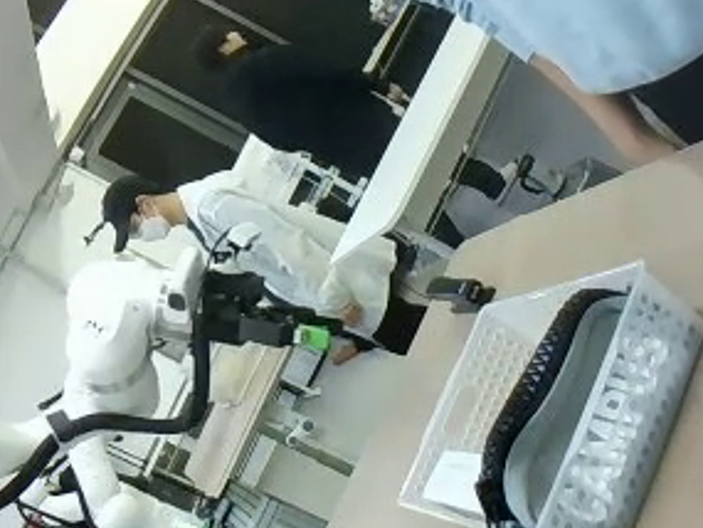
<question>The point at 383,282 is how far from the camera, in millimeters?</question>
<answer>2708</answer>
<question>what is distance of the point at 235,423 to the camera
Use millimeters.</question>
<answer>2551</answer>
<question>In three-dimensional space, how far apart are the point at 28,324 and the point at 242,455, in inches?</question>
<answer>143.9</answer>
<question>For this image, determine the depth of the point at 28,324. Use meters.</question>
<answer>5.558</answer>
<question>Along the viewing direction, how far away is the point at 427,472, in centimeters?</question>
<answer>81.5</answer>
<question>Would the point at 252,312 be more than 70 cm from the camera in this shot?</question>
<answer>Yes</answer>
